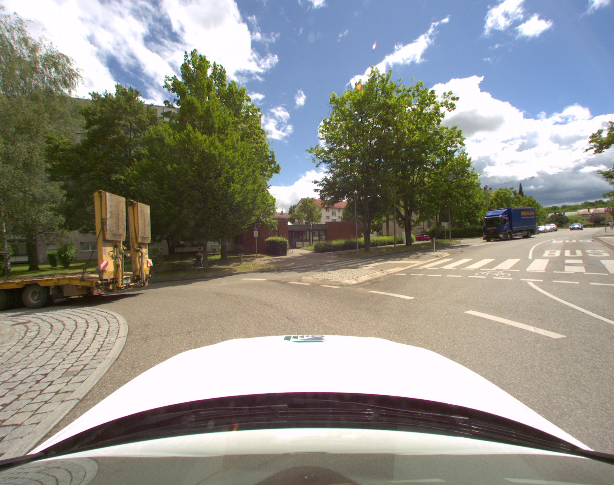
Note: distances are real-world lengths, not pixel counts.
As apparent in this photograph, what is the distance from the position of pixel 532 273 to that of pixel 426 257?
7755 mm

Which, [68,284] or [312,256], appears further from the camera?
[312,256]

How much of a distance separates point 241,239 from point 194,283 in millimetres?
19650

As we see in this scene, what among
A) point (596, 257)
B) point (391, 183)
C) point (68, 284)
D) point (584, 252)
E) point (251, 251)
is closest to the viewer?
point (68, 284)

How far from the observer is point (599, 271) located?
8.34m

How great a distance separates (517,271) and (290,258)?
625 inches

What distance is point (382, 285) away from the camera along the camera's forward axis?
8424 mm

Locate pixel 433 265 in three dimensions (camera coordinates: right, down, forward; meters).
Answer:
(6.21, 1.12, 12.54)

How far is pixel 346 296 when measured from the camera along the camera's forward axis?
6.97 meters

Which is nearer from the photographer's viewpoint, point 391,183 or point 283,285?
point 283,285

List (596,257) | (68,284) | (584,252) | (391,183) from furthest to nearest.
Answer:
(391,183) > (584,252) > (596,257) > (68,284)

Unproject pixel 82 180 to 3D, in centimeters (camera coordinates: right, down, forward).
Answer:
(-1399, -381, 1524)

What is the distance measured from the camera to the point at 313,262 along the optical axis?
1851cm

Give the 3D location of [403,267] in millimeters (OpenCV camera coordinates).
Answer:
(4901, 1226, 12896)

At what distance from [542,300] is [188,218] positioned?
14.3 meters

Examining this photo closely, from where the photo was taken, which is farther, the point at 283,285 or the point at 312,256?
the point at 312,256

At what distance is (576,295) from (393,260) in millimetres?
10170

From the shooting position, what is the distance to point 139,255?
9.10 m

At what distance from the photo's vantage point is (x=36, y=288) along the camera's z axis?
9.33 metres

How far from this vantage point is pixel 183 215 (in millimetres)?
13310

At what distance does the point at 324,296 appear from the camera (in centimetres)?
712

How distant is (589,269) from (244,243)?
2619cm

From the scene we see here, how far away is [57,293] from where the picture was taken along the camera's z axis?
7516 millimetres
